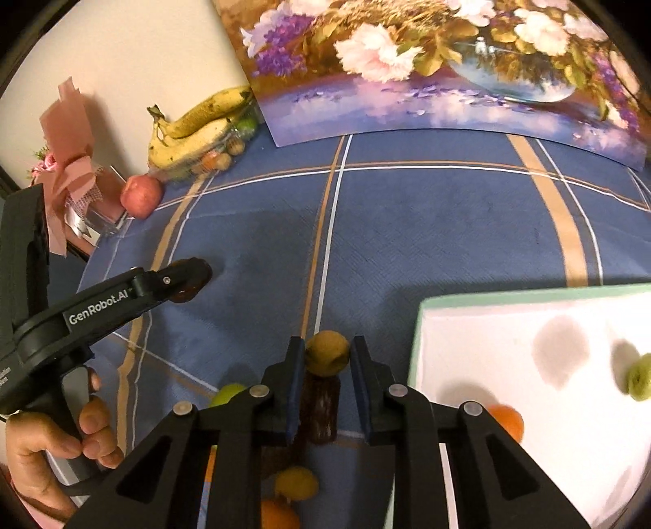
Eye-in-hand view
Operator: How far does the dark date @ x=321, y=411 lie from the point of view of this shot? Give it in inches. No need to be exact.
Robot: 5 in.
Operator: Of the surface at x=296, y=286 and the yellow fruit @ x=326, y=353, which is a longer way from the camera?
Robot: The surface at x=296, y=286.
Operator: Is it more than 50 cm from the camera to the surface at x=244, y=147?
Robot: No.
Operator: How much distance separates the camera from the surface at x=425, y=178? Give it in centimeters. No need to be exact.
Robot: 20 cm.
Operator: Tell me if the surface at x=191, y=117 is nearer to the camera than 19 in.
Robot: Yes.
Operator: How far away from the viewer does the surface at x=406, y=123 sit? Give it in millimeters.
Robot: 232 mm.
